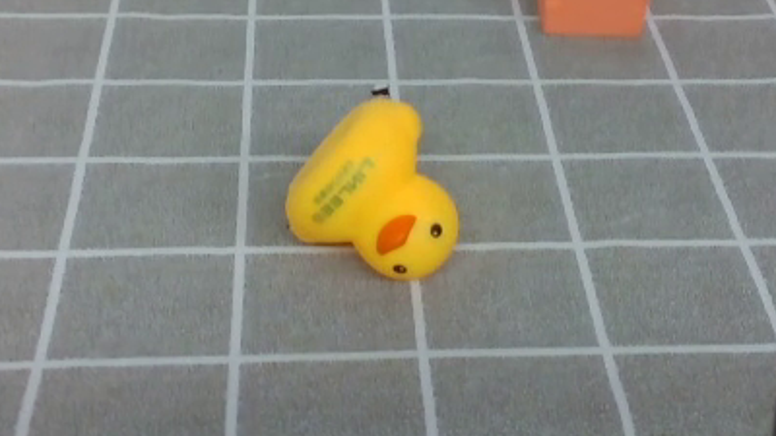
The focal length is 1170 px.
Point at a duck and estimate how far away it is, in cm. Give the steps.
Location: (371, 200)
Edges: (313, 155), (459, 217)
Span in pixels = sqrt((459 - 313)**2 + (217 - 155)**2) = 159 px
Actual span ~ 4.6 cm
Depth = focal length * actual span / span in pixels = 1170 * 4.6 / 159 = 33.8 cm
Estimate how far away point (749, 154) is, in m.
0.39
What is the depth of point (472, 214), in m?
0.36
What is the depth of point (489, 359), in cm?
31.6
